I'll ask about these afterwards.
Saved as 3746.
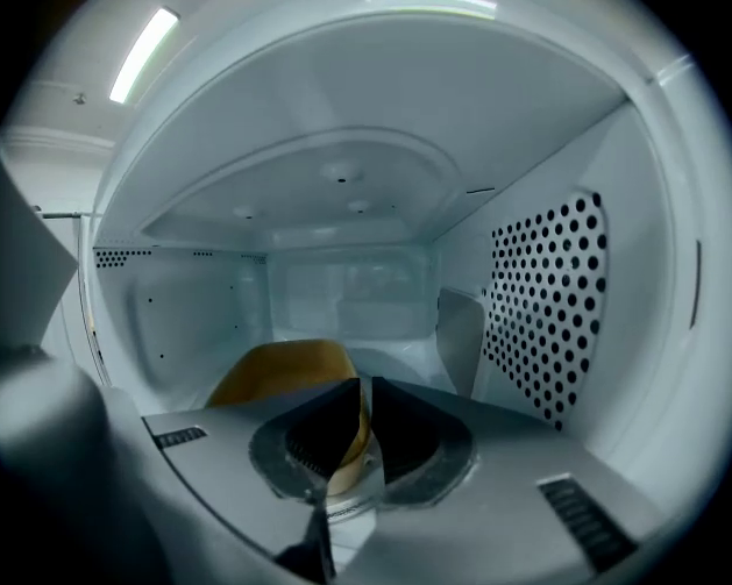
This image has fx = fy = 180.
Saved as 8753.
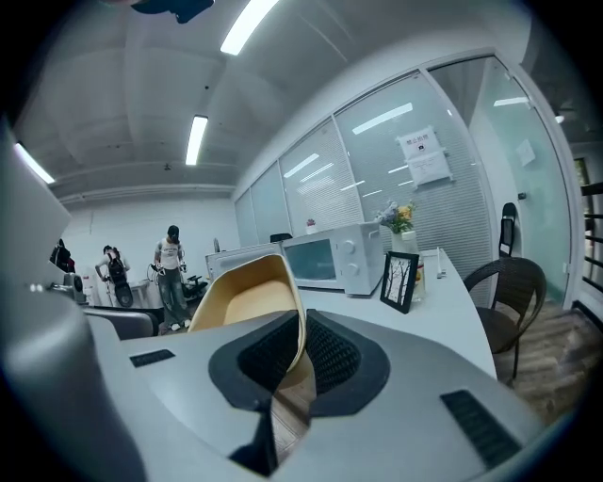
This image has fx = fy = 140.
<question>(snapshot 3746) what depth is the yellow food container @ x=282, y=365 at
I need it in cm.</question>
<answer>19.1 cm</answer>
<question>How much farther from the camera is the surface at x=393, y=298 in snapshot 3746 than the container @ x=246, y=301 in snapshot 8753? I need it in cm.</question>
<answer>10.7 cm</answer>
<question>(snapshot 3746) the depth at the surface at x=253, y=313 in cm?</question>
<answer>28.1 cm</answer>
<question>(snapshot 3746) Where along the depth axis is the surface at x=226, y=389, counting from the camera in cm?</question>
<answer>13.3 cm</answer>
